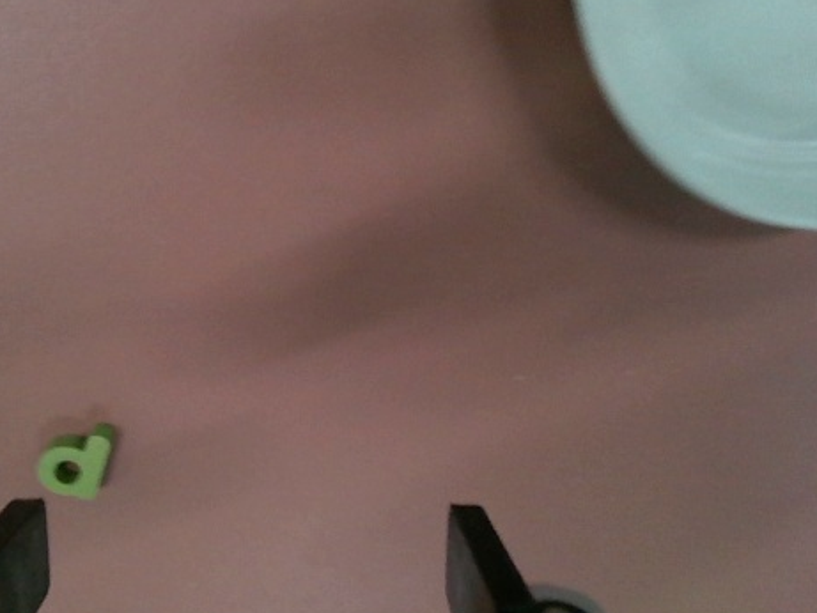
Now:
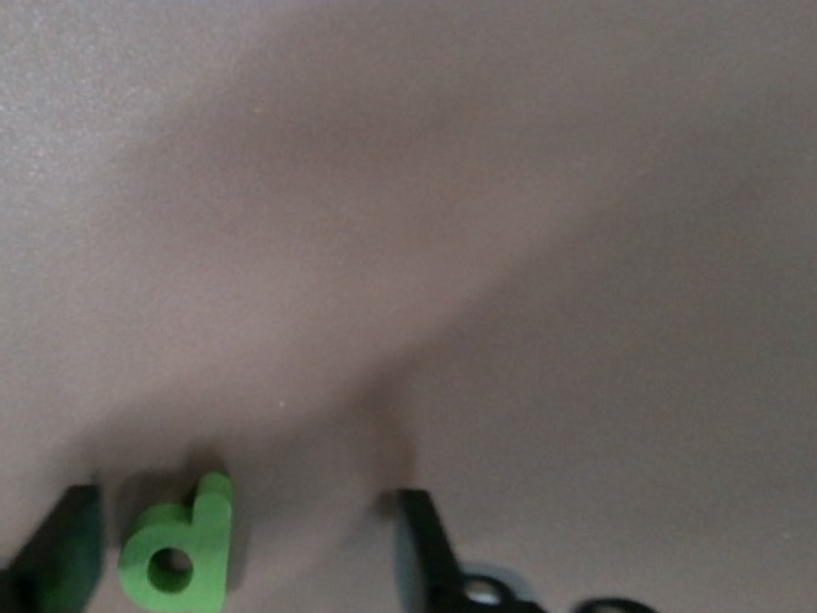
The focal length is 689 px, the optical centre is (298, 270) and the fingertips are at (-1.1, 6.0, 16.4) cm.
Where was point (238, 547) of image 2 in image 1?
[110, 463]
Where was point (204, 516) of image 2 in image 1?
[92, 447]
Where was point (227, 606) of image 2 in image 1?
[99, 494]
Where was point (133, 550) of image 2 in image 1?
[46, 458]
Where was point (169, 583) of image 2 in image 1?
[65, 478]
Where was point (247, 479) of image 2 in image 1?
[124, 430]
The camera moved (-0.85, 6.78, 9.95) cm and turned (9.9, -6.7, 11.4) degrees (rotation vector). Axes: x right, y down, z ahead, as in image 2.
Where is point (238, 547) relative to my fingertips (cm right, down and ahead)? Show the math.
Same point in image 1: (110, 463)
Lens distortion: small
Without the rotation = (110, 463) rotated by (-9.9, 6.7, -11.4) degrees = (239, 621)
Shift in y = 621 - 547 = 74 px
Pixels from centre = 621 - 270 = 351 px
Depth = (focal length × move down - pixels from centre × move ahead) / shift = (689 × 6.78 - 351 × 9.95) / 74 = (4671.42 - 3492.45) / 74 = 1178.97 / 74 = 15.9 cm
Right of the camera = (x - centre x) × depth / focal length = (238 - 298) × 15.9 / 689 = -1.4 cm
Down from the camera = (y - centre y) × depth / focal length = (547 - 270) × 15.9 / 689 = 6.4 cm
From the fingertips = (right, down, depth) - fingertips = (-1.4, 6.4, 15.9) - (-1.1, 6.0, 16.4) = (-0.3, 0.4, -0.5) cm
If I closed now, would that point be between the fingertips? yes
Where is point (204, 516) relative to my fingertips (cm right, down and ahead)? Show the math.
Same point in image 1: (92, 447)
Lens distortion: small
Without the rotation = (92, 447) rotated by (-9.9, 6.7, -11.4) degrees = (219, 606)
Shift in y = 606 - 516 = 90 px
Pixels from centre = 606 - 270 = 336 px
Depth = (focal length × move down - pixels from centre × move ahead) / shift = (689 × 6.78 - 336 × 9.95) / 90 = (4671.42 - 3343.2) / 90 = 1328.22 / 90 = 14.8 cm
Right of the camera = (x - centre x) × depth / focal length = (204 - 298) × 14.8 / 689 = -2.0 cm
Down from the camera = (y - centre y) × depth / focal length = (516 - 270) × 14.8 / 689 = 5.3 cm
From the fingertips = (right, down, depth) - fingertips = (-2.0, 5.3, 14.8) - (-1.1, 6.0, 16.4) = (-0.9, -0.7, -1.6) cm
If I closed now, would that point be between the fingertips? yes
